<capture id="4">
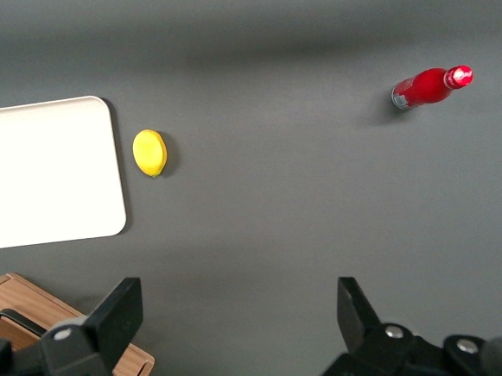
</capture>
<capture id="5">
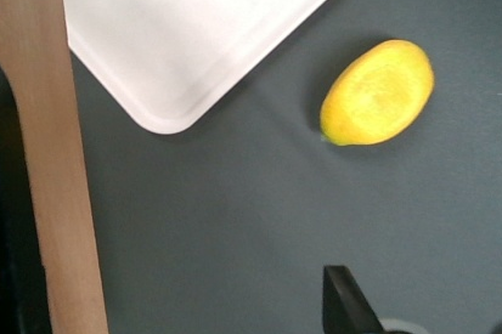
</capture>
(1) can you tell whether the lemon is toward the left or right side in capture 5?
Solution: Right.
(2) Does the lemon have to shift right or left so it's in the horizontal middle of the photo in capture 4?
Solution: Right.
